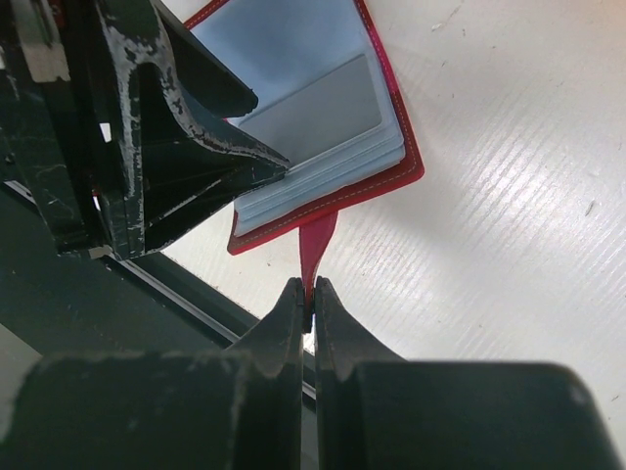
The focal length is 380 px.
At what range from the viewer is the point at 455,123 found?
197 mm

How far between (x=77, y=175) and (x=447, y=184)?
0.171 m

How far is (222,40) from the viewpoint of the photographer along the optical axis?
222 millimetres

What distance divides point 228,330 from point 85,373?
25.8 centimetres

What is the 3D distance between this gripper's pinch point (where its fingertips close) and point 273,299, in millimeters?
116

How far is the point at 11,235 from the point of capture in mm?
321

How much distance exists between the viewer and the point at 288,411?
0.164 feet

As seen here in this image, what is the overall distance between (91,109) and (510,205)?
190 millimetres

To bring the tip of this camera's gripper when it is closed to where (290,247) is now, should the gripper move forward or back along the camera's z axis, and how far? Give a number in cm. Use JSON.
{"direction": "forward", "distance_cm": 9.6}

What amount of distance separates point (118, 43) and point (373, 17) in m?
0.159

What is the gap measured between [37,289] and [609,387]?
0.421 metres

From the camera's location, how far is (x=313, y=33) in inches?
8.12

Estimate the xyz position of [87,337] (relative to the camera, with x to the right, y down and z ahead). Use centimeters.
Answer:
(-19.4, 8.3, 32.4)

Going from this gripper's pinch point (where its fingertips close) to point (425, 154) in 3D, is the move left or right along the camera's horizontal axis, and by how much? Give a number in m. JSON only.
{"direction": "right", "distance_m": 0.062}

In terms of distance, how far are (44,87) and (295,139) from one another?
4.93 inches

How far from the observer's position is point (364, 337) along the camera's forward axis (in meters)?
0.088

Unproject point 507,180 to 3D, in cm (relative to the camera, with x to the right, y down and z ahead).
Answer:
(10.0, -3.1, 19.6)

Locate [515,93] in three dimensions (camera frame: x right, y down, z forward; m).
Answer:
(0.099, -0.072, 0.185)

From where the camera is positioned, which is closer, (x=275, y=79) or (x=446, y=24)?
(x=446, y=24)

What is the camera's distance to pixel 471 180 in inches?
7.93

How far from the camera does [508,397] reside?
0.031 meters

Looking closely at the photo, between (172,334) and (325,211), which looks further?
(172,334)

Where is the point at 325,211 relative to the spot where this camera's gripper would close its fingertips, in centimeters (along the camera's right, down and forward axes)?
(0.6, -3.0, 1.6)

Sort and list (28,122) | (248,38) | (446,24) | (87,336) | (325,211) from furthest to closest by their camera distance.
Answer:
1. (87,336)
2. (248,38)
3. (446,24)
4. (325,211)
5. (28,122)

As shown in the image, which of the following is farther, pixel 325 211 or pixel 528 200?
pixel 528 200

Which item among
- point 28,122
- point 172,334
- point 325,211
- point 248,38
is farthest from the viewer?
point 172,334

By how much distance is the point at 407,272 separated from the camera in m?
0.226
